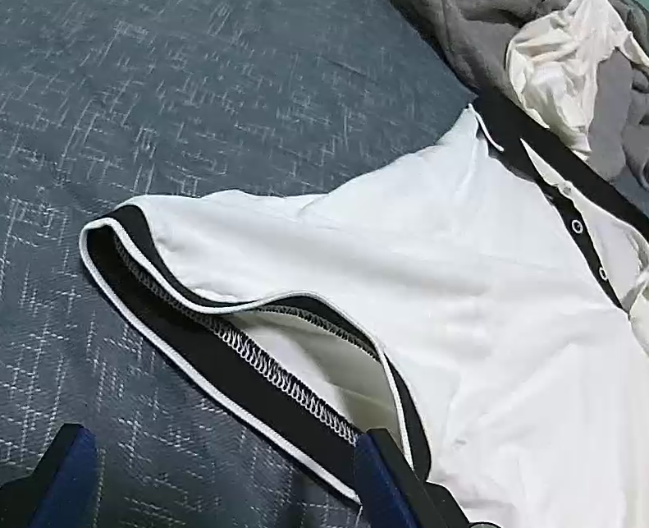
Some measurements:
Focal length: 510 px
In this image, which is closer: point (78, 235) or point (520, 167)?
Point (78, 235)
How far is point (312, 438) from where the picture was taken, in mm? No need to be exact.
162 mm
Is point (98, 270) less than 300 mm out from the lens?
Yes
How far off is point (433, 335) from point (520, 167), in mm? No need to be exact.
211 mm
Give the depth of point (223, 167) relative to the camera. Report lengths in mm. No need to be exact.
213 mm
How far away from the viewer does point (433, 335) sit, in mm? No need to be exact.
223 mm
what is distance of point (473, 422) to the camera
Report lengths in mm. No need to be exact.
210 mm
